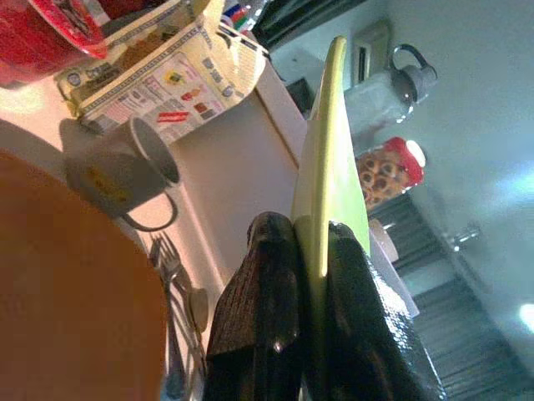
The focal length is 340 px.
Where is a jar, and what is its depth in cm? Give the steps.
Pixel: (384, 171)
Edges: (376, 147), (401, 193)
Size in pixels = √((401 - 376)² + (193 - 147)²) = 52 px
True size ≈ 9.5 cm
Distance = focal length · true size / size in pixels = 340 · 9.5 / 52 = 62.1 cm
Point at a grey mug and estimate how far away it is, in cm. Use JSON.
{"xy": [125, 180], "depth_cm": 31.6}
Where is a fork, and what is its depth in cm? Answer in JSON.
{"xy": [166, 268], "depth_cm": 38.9}
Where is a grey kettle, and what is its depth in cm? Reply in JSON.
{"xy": [405, 80], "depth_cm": 59.3}
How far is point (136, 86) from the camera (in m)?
0.38
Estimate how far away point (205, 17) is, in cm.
36.4
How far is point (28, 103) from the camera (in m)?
0.32
